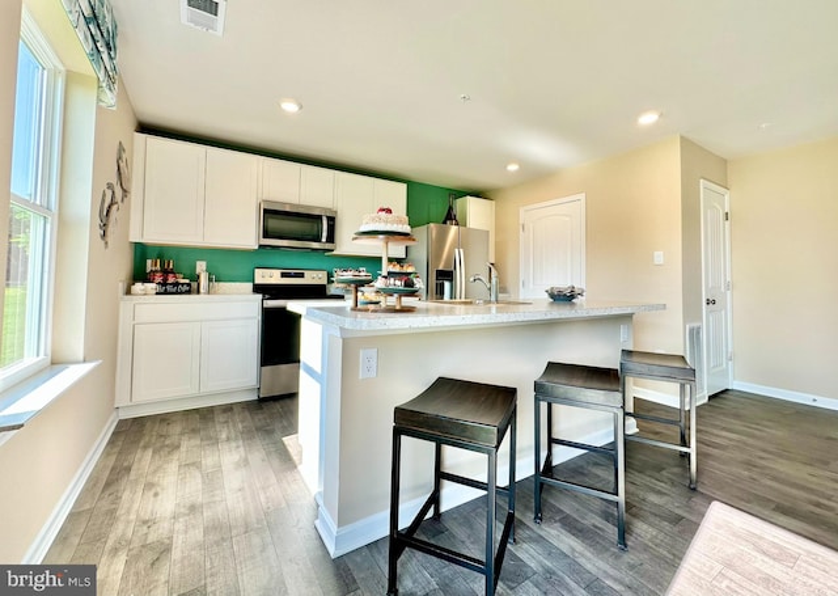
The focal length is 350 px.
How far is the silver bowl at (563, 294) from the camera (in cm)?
242.0
